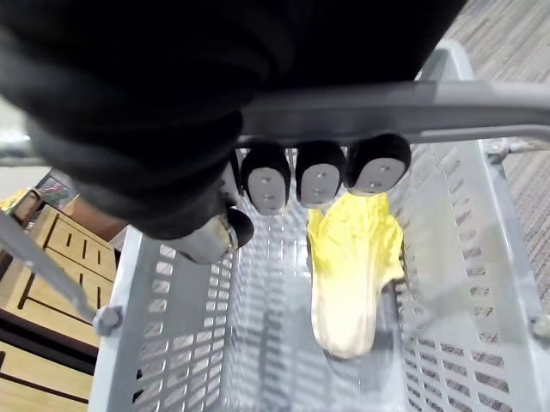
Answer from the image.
Measured from the camera, the closer of pixel (121, 373) and pixel (215, 217) is pixel (215, 217).
Seen from the camera, pixel (317, 197) lies at a depth of 9.6 cm.
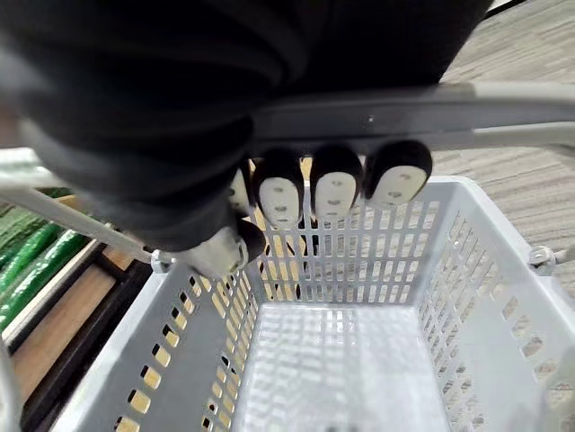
Measured from the camera, the closer of pixel (303, 337) and pixel (449, 177) is pixel (449, 177).
Seen from the camera, pixel (490, 203) lies at a depth of 21.1 cm.
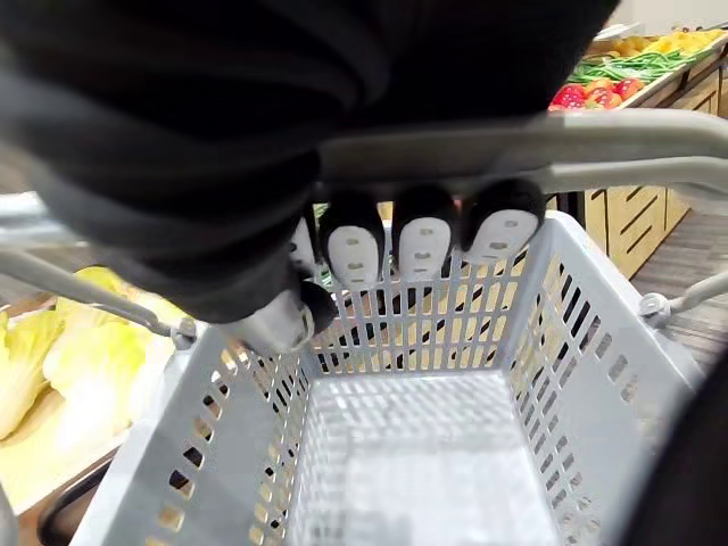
Measured from the camera, the closer of pixel (231, 464) and pixel (424, 130) is pixel (424, 130).
Seen from the camera, pixel (263, 455) lies at a depth of 25.7 cm.
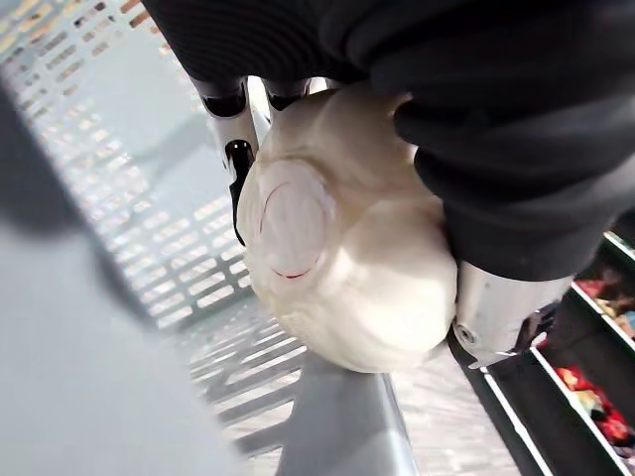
Measured from the camera, the closer of pixel (524, 181) and pixel (397, 195) is pixel (524, 181).
Seen from the camera, pixel (332, 209) lies at a depth of 7.6 cm.
